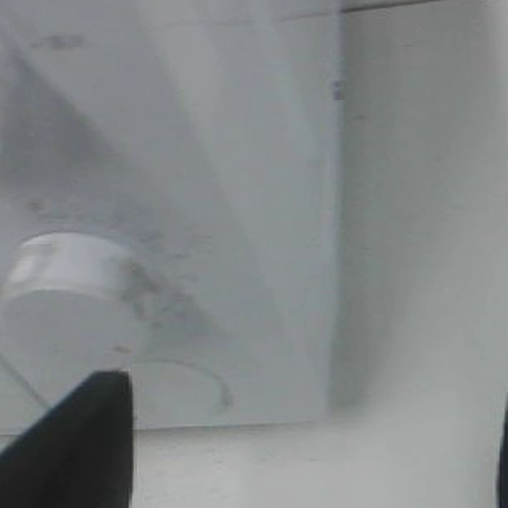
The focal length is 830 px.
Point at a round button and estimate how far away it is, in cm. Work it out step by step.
Pixel: (79, 293)
Edge pixels: (10, 276), (149, 322)
Apparent size = sqrt((149 - 10)^2 + (322 - 276)^2) = 146 px
Actual size: about 3.3 cm
Depth = focal length * actual size / apparent size = 830 * 3.3 / 146 = 18.8 cm
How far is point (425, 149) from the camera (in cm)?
35.5
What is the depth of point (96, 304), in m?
0.19
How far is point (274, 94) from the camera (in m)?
0.24
